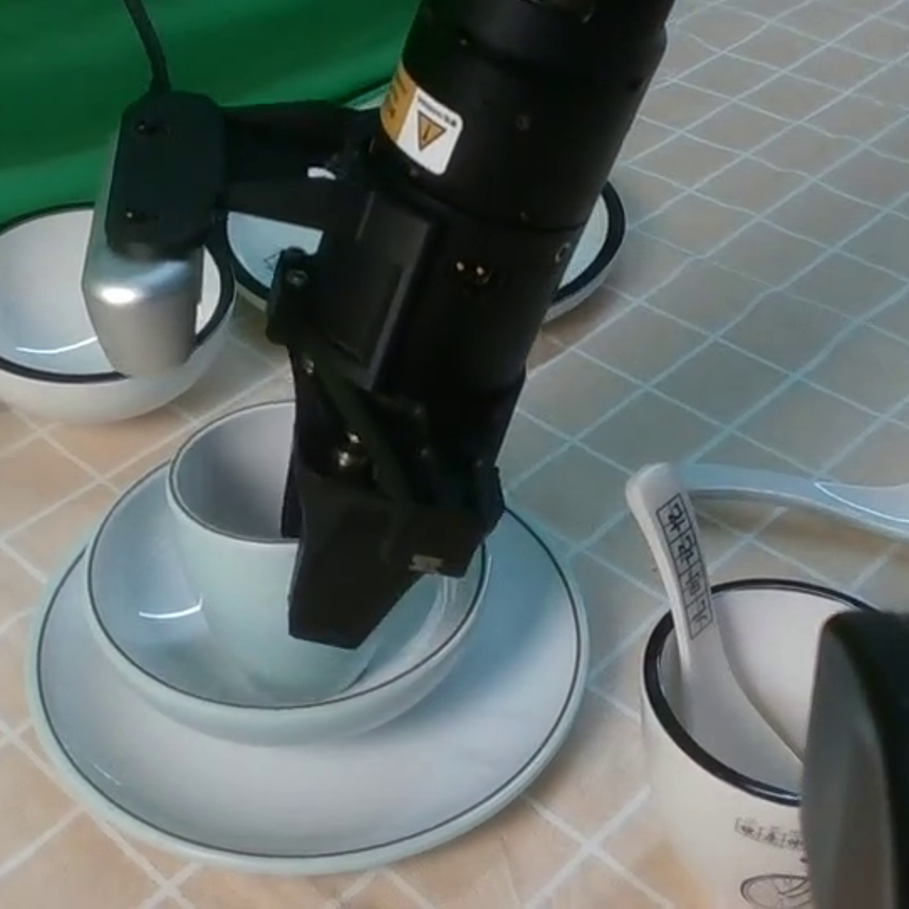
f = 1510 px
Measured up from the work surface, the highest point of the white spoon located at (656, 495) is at 11.8 cm.
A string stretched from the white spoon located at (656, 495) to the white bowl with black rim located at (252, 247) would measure 33.7 cm.
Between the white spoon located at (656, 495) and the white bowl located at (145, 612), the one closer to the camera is the white spoon.
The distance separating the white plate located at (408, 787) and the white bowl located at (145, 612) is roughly 9.8 cm.
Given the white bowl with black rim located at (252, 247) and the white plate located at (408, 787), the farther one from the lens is the white bowl with black rim.
